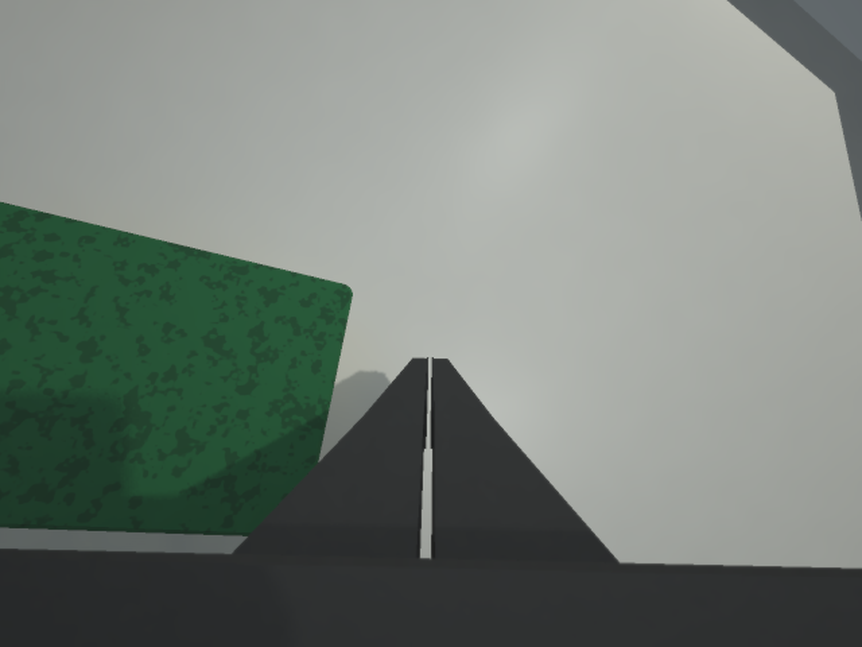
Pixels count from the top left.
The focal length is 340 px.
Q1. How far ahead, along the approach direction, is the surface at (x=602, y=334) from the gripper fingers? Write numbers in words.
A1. six centimetres

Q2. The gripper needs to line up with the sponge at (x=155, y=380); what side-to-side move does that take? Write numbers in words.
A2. seven centimetres left

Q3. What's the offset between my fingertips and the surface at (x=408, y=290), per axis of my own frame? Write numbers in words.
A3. one centimetre left, two centimetres up, four centimetres forward

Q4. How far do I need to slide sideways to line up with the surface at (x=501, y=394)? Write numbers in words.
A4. three centimetres right

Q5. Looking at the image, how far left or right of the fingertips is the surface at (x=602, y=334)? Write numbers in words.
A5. nine centimetres right

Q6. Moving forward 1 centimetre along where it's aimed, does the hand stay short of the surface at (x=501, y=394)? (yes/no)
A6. yes

